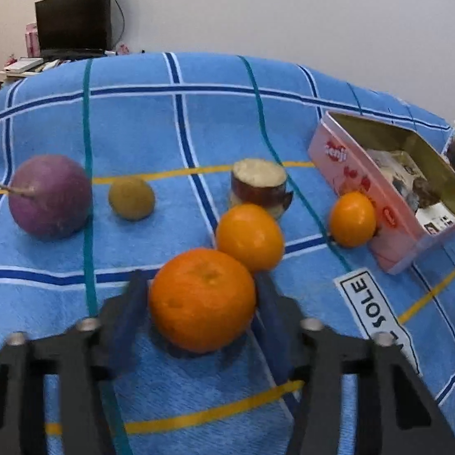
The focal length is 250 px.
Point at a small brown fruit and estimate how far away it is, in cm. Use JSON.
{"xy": [130, 199], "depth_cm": 14.5}
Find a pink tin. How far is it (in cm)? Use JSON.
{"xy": [352, 178], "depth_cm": 17.5}
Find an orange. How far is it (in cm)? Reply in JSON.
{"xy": [202, 300], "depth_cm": 9.2}
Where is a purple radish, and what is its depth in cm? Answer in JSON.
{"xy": [51, 197], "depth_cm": 11.1}
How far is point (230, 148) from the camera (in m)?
0.21
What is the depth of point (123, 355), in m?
0.07
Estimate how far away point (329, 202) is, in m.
0.19
